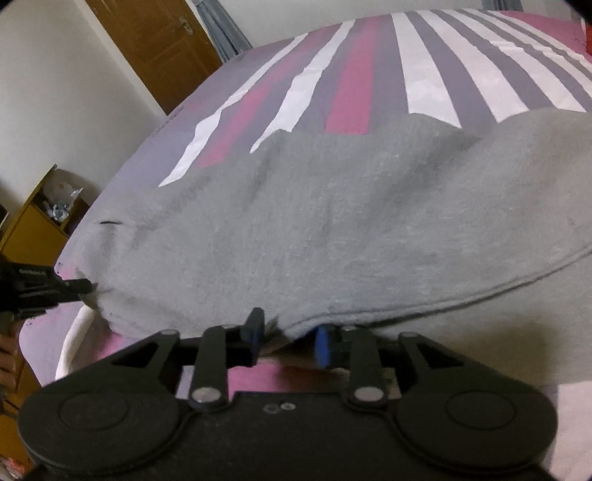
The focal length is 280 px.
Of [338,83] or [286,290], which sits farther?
[338,83]

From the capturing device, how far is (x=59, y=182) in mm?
1461

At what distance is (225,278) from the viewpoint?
0.20m

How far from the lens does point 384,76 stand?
1.124 ft

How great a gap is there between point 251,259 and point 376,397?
16.3 centimetres

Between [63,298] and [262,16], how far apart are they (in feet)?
6.75

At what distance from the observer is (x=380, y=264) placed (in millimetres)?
157

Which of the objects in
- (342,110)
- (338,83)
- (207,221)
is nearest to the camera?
(207,221)

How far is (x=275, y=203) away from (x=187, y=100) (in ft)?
2.61

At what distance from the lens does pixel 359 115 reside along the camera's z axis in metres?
0.30

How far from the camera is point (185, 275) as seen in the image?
0.22 meters

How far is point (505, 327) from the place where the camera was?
106mm

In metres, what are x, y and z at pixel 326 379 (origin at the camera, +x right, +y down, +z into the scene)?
(0.019, 0.070, 0.139)

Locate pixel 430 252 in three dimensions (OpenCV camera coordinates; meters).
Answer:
(0.081, 0.000, 0.147)

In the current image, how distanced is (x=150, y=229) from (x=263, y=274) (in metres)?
0.19

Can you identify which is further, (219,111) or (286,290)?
(219,111)

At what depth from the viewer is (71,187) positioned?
1456mm

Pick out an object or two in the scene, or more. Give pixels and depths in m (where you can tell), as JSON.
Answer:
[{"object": "shelf", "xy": [41, 222]}, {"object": "striped pink-and-white bedsheet", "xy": [426, 74], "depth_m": 0.308}, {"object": "soft grey fleece pants", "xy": [333, 222], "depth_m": 0.198}, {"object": "door", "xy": [155, 44], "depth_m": 1.623}]
